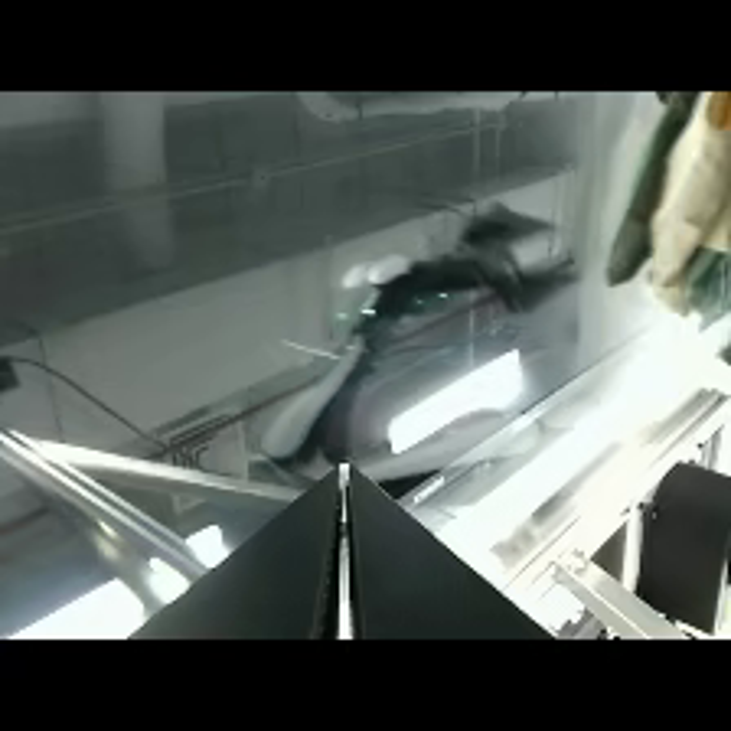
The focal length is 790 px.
Relative to the camera, the spot at (540, 559) sits at a depth of 0.58 m.
In this photo, of the spot at (703, 592) and the spot at (331, 249), the more distant one is the spot at (703, 592).
The spot at (677, 357) has a depth from the camera of 0.71 m.
The real-world distance between the spot at (657, 602) and the spot at (357, 311) is approximately 0.49 m.
The spot at (256, 494) lies at roughly 0.37 m from the camera.
The z-distance from the camera to the spot at (357, 311) is 0.38 m.
The spot at (657, 602) appears at a camera distance of 0.71 m.
